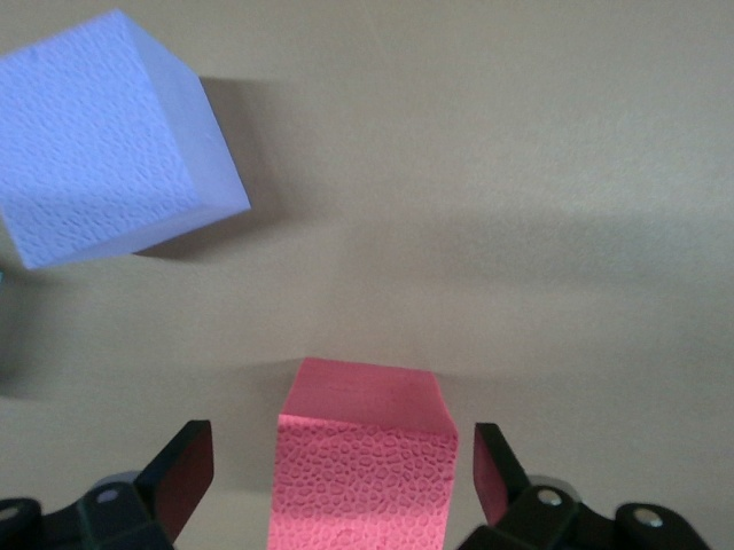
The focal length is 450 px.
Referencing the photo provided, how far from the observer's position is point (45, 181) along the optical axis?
0.437ft

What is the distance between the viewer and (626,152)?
7.47 inches

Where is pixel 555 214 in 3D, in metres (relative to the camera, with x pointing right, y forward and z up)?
(0.081, 0.194, 0.028)

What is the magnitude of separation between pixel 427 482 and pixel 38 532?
0.10 metres

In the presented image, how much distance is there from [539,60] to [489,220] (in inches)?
2.73

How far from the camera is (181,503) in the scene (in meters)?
0.13

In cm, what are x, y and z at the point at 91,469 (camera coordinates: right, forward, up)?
(-13.5, 21.3, -9.1)

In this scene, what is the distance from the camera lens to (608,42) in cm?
18.3

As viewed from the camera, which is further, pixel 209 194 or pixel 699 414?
pixel 699 414

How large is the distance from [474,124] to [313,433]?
139mm

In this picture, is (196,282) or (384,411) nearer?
(384,411)

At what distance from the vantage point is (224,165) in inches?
6.85

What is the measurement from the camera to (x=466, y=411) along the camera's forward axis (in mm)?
207

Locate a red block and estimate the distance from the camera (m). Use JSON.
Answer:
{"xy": [366, 453], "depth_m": 0.144}

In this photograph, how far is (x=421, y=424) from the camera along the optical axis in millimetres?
149

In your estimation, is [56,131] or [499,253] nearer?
[56,131]

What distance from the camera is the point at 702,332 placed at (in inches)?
7.92

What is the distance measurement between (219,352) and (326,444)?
84 millimetres
